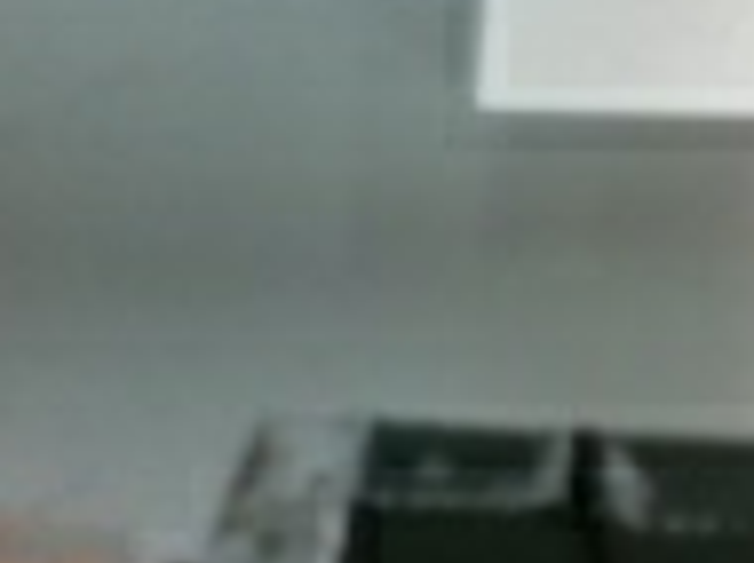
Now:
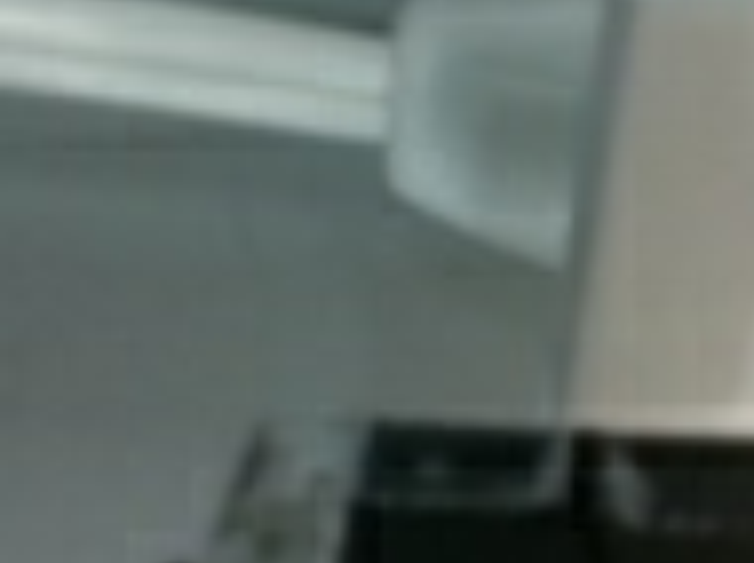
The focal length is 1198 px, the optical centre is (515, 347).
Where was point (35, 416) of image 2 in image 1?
[116, 148]
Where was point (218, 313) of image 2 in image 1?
[248, 66]
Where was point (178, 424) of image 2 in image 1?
[219, 155]
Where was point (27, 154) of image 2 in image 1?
out of view
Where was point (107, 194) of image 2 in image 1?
out of view
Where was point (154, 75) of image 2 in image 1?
out of view
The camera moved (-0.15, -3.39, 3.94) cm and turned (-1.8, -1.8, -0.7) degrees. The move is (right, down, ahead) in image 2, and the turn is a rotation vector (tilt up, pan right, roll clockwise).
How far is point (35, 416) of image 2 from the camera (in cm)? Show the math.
Same point in image 1: (116, 148)
Lens distortion: small
With the camera's turn undone = (116, 148) rotated by (1.8, 1.8, 0.7) degrees = (158, 107)
Disparity in y = 107 - 416 = -309 px
Pixels from centre = 107 - 347 = -240 px
Depth = (focal length × move down - pixels from centre × move ahead) / disparity = (1198 × (-3.39) - (-240) × 3.94) / (-309) = (-4061.22 - (-945.6)) / (-309) = -3115.62 / (-309) = 10.1 cm
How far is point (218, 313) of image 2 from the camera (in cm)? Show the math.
Same point in image 1: (248, 66)
Lens distortion: small
With the camera's turn undone = (248, 66) rotated by (1.8, 1.8, 0.7) degrees = (289, 25)
Disparity in y = 25 - 313 = -288 px
Pixels from centre = 25 - 347 = -322 px
Depth = (focal length × move down - pixels from centre × move ahead) / disparity = (1198 × (-3.39) - (-322) × 3.94) / (-288) = (-4061.22 - (-1268.68)) / (-288) = -2792.54 / (-288) = 9.7 cm
